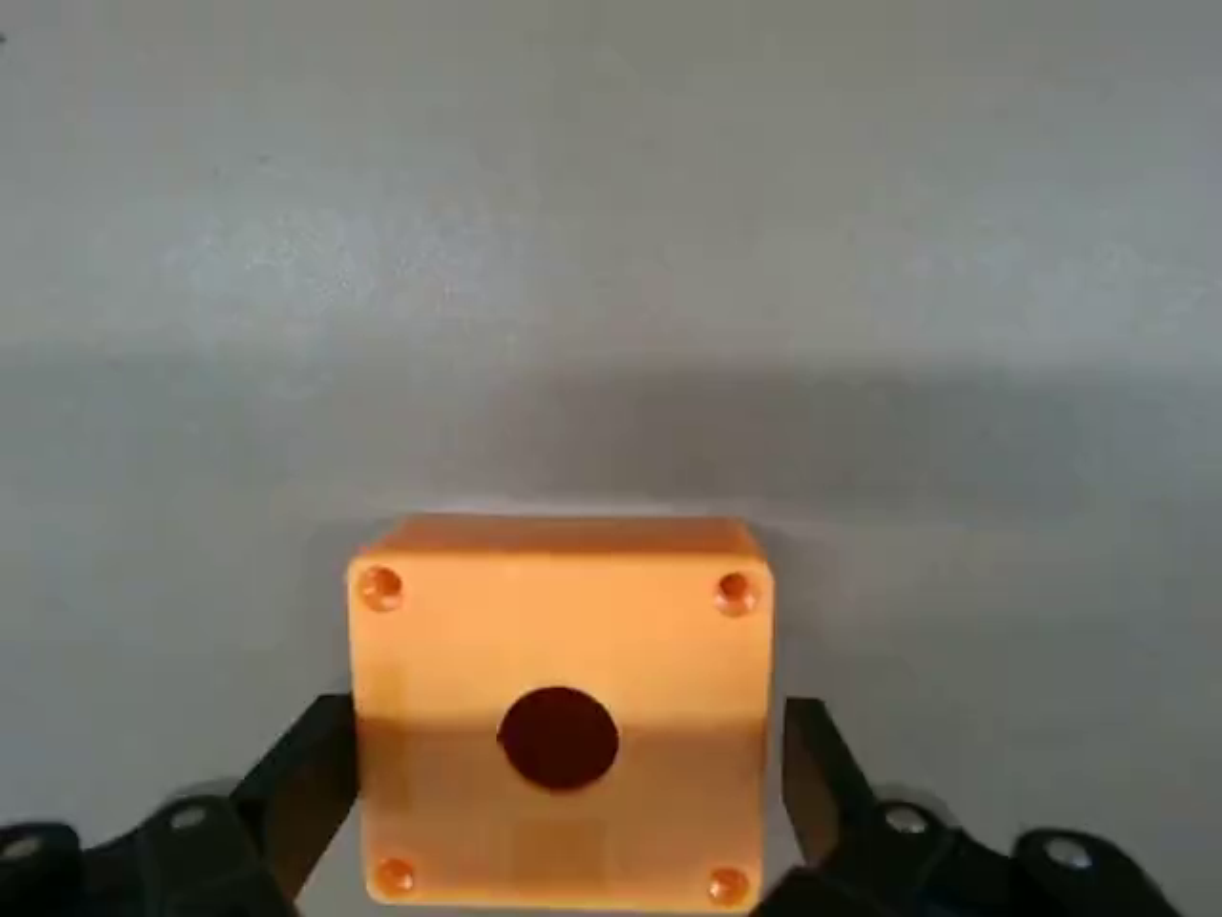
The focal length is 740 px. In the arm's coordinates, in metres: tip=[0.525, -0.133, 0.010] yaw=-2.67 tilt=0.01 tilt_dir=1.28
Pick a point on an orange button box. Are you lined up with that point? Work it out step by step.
Orange button box: at (558, 717)
Spot straight below the gripper: (575, 709)
Offset right in the picture ≈ -0.001 m
Offset up in the picture ≈ 0.007 m
Picture right, in the arm's axes = (cos(yaw), sin(yaw)) = (cos(-2.67), sin(-2.67)) = (-0.891, -0.454)
Picture up, in the arm's axes = (-sin(yaw), cos(yaw)) = (0.454, -0.891)
Move = offset right × picture right + offset up × picture up = -0.001 × (-0.891, -0.454) + 0.007 × (0.454, -0.891) = (0.004, -0.006) m
Target = tip + move = (0.525, -0.133) + (0.004, -0.006) = (0.529, -0.139) m
Length of the move = √(0.004² + (-0.006)²) = 0.007 m
Lined up (within 0.02 m)? 0.007 < 0.02, so yes
